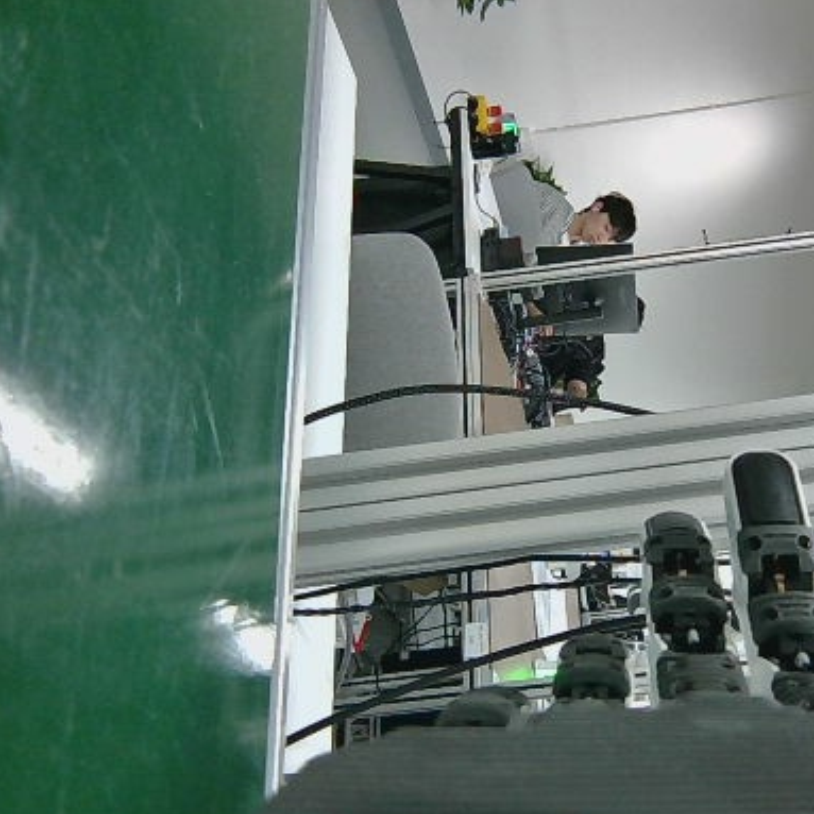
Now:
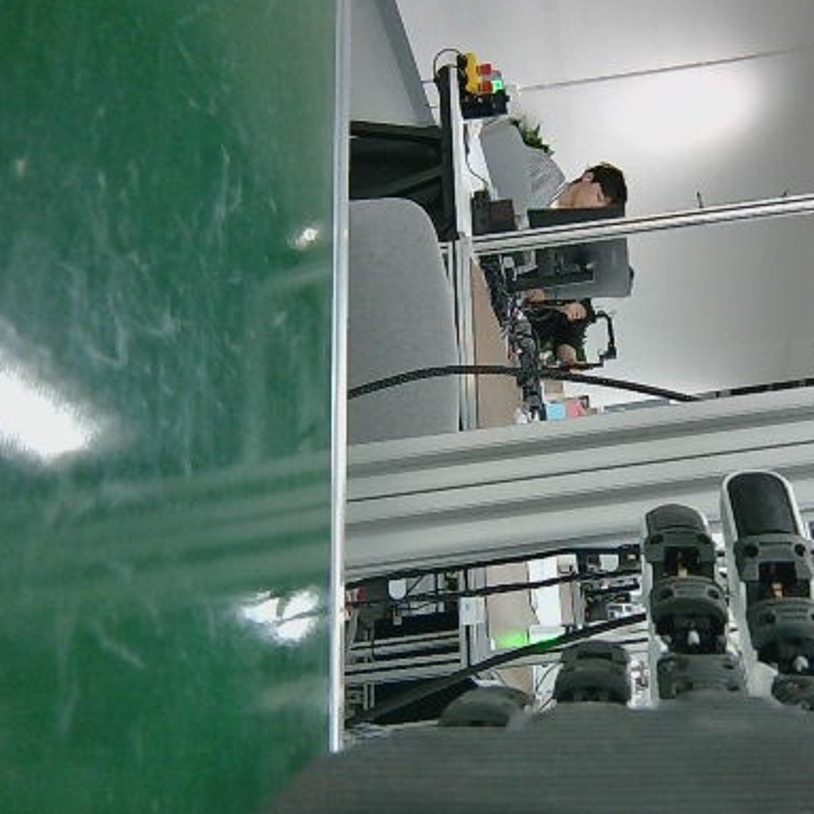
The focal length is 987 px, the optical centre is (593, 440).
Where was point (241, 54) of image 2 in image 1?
[199, 65]
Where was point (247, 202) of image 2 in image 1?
[200, 200]
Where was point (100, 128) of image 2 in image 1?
[42, 117]
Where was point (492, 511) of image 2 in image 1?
[459, 515]
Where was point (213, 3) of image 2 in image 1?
[170, 16]
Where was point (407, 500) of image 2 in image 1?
[377, 505]
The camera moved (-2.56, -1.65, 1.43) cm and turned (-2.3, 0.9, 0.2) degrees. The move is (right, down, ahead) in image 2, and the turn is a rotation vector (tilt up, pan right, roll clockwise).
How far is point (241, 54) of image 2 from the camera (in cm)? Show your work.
Match in image 1: (199, 65)
Lens distortion: small
With the camera's turn undone = (199, 65) rotated by (2.3, -0.9, -0.2) degrees = (173, 18)
Parallax in x = 173 - 241 = -68 px
Pixels from centre = 173 - 593 = -420 px
Depth = (focal length · move right - pixels from centre · move ahead) / parallax = (987 · (-2.56) - (-420) · 1.43) / (-68) = (-2526.72 - (-600.6)) / (-68) = -1926.12 / (-68) = 28.3 cm
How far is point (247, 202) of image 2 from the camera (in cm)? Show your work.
Match in image 1: (200, 200)
Lens distortion: small
With the camera's turn undone = (200, 200) rotated by (2.3, -0.9, -0.2) degrees = (177, 157)
Parallax in x = 177 - 247 = -70 px
Pixels from centre = 177 - 593 = -416 px
Depth = (focal length · move right - pixels from centre · move ahead) / parallax = (987 · (-2.56) - (-416) · 1.43) / (-70) = (-2526.72 - (-594.88)) / (-70) = -1931.84 / (-70) = 27.6 cm
